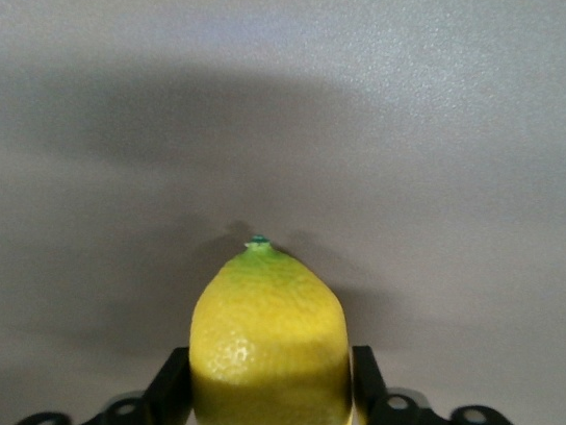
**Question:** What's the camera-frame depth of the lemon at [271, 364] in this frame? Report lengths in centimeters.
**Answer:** 12.6

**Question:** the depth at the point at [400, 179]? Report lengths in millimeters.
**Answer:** 161

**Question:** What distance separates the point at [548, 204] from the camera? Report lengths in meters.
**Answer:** 0.161

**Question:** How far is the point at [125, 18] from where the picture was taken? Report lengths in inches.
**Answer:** 5.8

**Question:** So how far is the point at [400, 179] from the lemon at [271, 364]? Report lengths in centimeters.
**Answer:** 8.6

